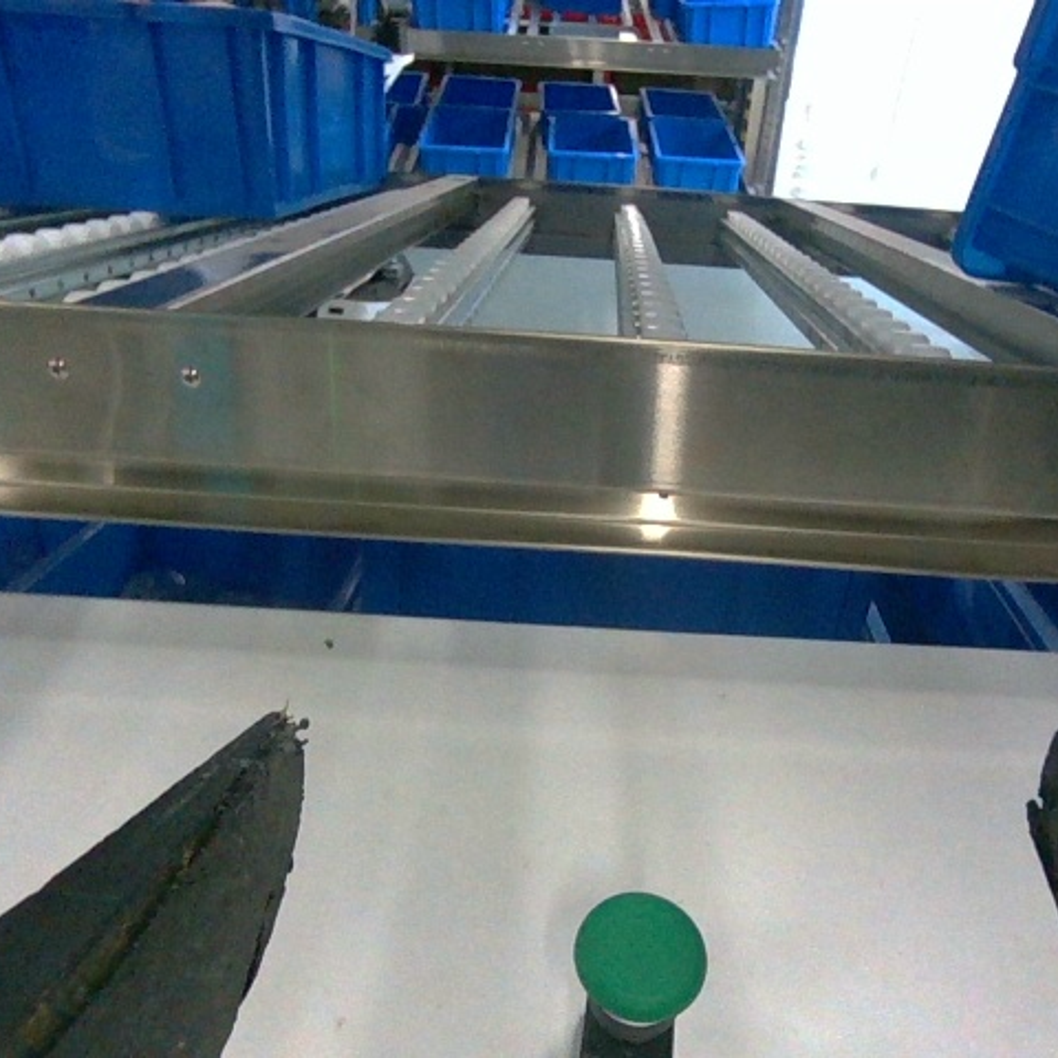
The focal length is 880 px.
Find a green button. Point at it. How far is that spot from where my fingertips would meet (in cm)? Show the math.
Where the fingertips would meet: pixel (663, 745), depth: about 10.1 cm
Green button: pixel (638, 955), depth: about 24.9 cm
Forward = object depth - fingertip depth = 24.9 - 10.1 = 14.8 cm
Right of the fingertips: about 0.6 cm
Down from the fingertips: about 9.4 cm
Straight-line distance = sqrt(forward^2 + right^2 + down^2) = sqrt(14.8^2 + 0.6^2 + 9.4^2) = 17.5 cm
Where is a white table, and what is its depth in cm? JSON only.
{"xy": [530, 728], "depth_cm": 41.9}
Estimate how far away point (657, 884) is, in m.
0.352
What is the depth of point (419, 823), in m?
0.369
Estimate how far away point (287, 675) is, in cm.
43.8
